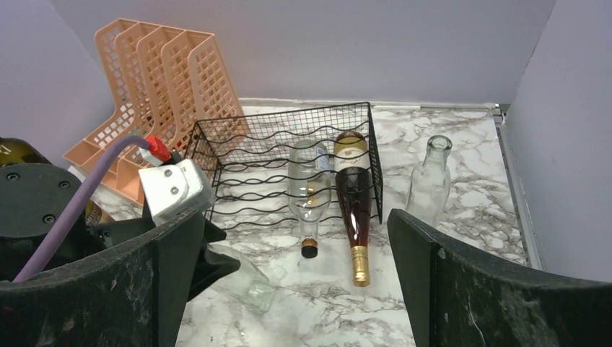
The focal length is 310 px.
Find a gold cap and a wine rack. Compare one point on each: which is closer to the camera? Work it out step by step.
Gold cap: at (360, 249), depth: about 53.6 cm
Wine rack: at (241, 157), depth: about 79.5 cm
Depths: 53.6 < 79.5
Closer to the camera: gold cap
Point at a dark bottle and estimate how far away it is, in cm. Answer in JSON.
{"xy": [18, 152], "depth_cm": 61.6}
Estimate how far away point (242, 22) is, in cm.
76.3
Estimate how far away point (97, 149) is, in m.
0.77
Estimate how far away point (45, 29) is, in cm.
81.8
